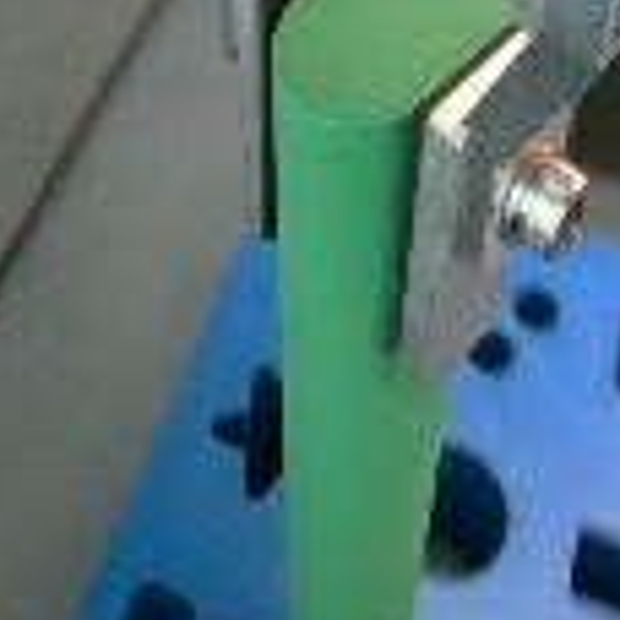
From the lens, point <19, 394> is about 38.9 centimetres away.
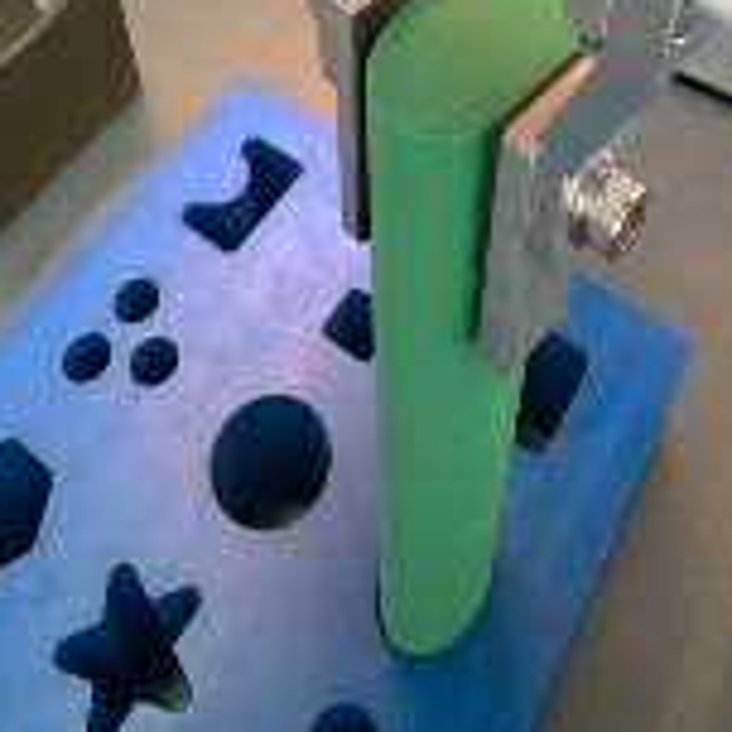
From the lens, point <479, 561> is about 20.9 centimetres away.
